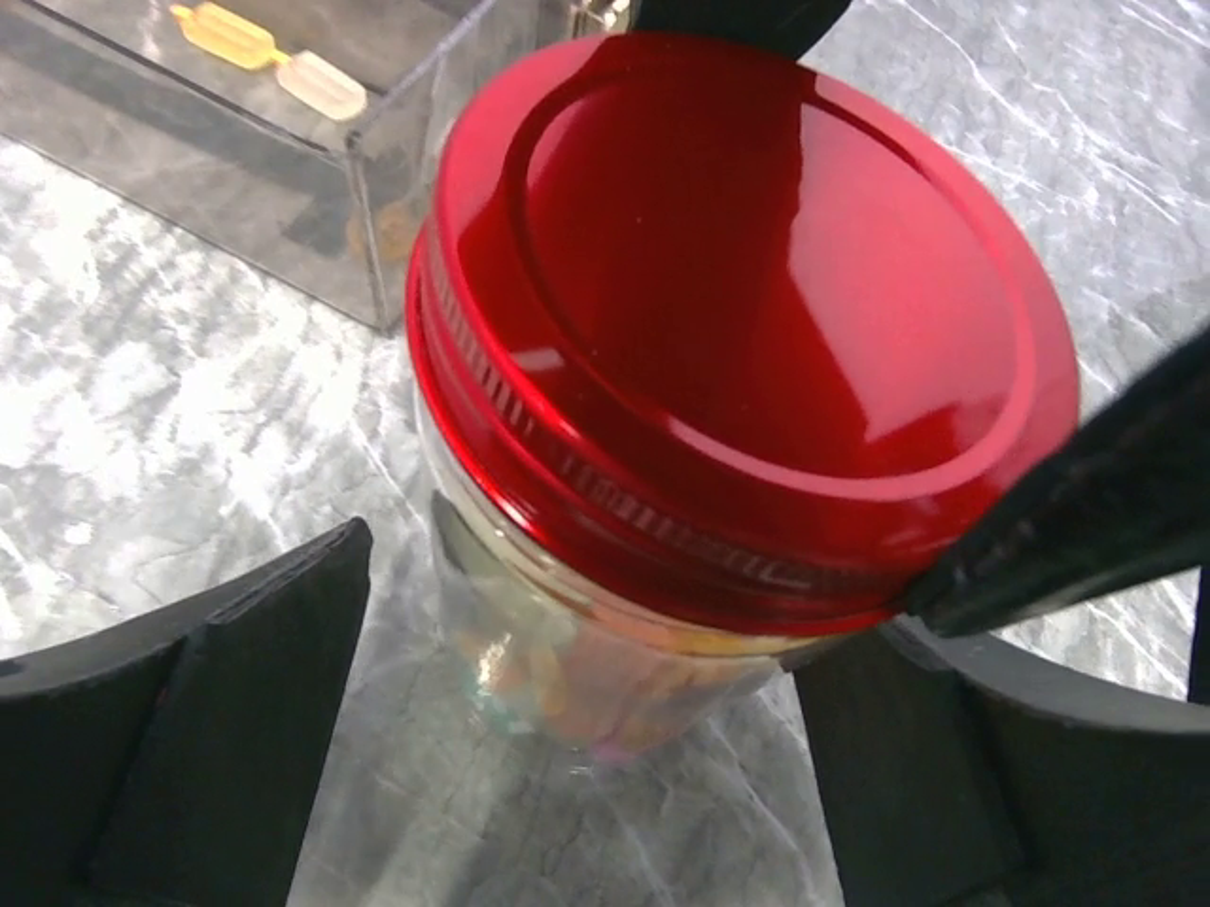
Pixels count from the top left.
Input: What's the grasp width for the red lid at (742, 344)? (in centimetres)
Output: Approximately 5.5 centimetres
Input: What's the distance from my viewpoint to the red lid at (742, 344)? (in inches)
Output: Approximately 2.3 inches
